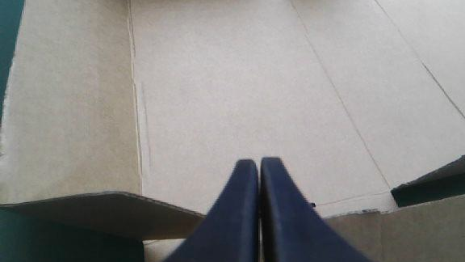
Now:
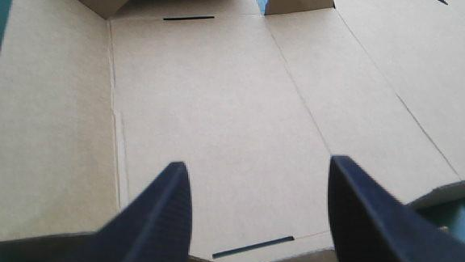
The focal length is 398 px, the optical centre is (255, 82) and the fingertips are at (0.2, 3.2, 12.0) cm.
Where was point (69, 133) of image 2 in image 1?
[91, 101]
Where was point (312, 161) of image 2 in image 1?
[333, 130]
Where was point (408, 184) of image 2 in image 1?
[433, 152]
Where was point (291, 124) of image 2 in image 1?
[312, 93]
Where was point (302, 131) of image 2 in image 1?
[323, 100]
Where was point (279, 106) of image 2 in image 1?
[300, 75]
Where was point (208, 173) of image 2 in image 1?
[229, 141]
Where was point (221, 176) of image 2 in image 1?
[242, 144]
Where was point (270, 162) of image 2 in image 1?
[291, 131]
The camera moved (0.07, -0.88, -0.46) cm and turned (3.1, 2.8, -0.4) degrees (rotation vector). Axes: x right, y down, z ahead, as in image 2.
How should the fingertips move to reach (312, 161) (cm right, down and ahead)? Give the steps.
In image 1: (333, 130)
Lens distortion: small
Corrected for the turn = (333, 130) rotated by (-3.1, -2.8, 0.4) degrees = (313, 152)
Disparity in y = 152 - 161 = -9 px, too small to triangulate
Estimated depth: about 34.4 cm
Right of the camera = (x - centre x) * depth / focal length = (312 - 255) * 34.4 / 398 = 4.9 cm
Down from the camera = (y - centre y) * depth / focal length = (161 - 82) * 34.4 / 398 = 6.8 cm
From the fingertips = (right, down, depth) - fingertips = (4.9, 6.8, 34.4) - (0.2, 3.2, 12.0) = (4.7, 3.6, 22.4) cm
If I closed now, would that point be between the fingertips? no
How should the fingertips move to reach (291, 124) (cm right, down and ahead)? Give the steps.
In image 1: (312, 93)
Lens distortion: small
Corrected for the turn = (312, 93) rotated by (-3.1, -2.8, 0.4) degrees = (292, 115)
Disparity in y = 115 - 124 = -9 px, too small to triangulate
Estimated depth: about 37.2 cm
Right of the camera = (x - centre x) * depth / focal length = (291 - 255) * 37.2 / 398 = 3.4 cm
Down from the camera = (y - centre y) * depth / focal length = (124 - 82) * 37.2 / 398 = 3.9 cm
From the fingertips = (right, down, depth) - fingertips = (3.4, 3.9, 37.2) - (0.2, 3.2, 12.0) = (3.2, 0.7, 25.2) cm
If I closed now, would that point be between the fingertips? no
